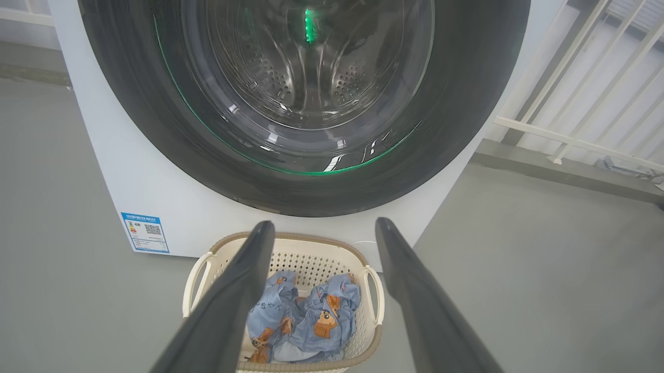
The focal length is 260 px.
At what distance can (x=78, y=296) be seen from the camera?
1.438ft

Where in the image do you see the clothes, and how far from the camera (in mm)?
[311,321], 447 mm

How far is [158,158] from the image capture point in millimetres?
382

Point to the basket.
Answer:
(376,295)

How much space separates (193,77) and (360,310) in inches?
17.76

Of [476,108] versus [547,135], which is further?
[547,135]

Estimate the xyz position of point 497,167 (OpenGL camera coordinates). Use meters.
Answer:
(0.856, 0.071, -1.305)

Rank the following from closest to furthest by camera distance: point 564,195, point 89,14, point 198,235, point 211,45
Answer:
point 89,14, point 211,45, point 198,235, point 564,195

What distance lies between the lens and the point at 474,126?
33.7 centimetres

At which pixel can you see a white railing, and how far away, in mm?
[570, 140], 1262 mm

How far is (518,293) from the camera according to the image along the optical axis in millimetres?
668

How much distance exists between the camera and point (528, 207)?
1045mm

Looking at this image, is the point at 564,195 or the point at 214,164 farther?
the point at 564,195

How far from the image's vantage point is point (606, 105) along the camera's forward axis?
1163mm

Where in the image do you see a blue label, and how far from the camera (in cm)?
(146, 232), 47.7 cm

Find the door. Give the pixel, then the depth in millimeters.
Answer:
(461, 124), 340 millimeters

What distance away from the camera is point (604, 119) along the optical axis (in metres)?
1.204

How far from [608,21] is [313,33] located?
1410 mm

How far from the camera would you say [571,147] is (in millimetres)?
1313

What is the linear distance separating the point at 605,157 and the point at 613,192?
20.1cm

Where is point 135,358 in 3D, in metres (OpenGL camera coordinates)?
(-0.310, -0.281, -0.393)

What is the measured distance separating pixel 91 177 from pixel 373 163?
2.459ft
